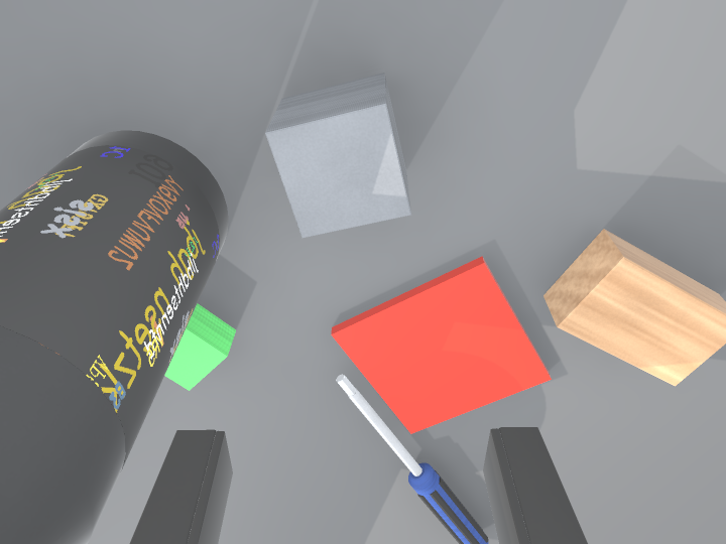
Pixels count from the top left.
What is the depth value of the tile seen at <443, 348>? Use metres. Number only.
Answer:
0.242
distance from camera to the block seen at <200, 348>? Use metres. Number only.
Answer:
0.229
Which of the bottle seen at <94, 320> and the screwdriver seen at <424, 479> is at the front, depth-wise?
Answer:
bottle
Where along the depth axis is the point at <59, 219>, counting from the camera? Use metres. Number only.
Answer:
0.143
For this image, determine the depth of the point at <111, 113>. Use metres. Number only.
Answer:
0.195
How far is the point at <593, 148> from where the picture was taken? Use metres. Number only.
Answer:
0.199
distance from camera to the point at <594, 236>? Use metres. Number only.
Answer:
0.217
